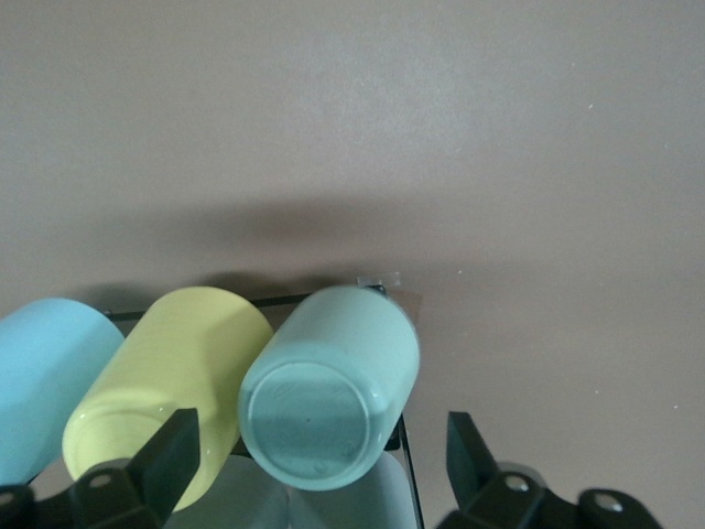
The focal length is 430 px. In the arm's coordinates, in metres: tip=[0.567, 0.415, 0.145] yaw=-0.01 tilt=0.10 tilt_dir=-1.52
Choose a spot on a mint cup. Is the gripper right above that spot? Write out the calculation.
Mint cup: pixel (328, 400)
Going straight down, the gripper lands at: (327, 420)
Offset right in the picture ≈ 0.001 m
Offset up in the picture ≈ 0.008 m
Picture right, in the arm's axes = (cos(yaw), sin(yaw)) = (cos(-0.01), sin(-0.01)) = (1.000, -0.010)
Picture up, in the arm's axes = (-sin(yaw), cos(yaw)) = (0.010, 1.000)
Move = offset right × picture right + offset up × picture up = 0.001 × (1.000, -0.010) + 0.008 × (0.010, 1.000) = (0.001, 0.008) m
Goal = tip + move = (0.567, 0.415) + (0.001, 0.008) = (0.568, 0.423) m
Distance to move = √(0.001² + 0.008²) = 0.008 m
Lined up (within 0.02 m)? 0.008 < 0.02, so yes
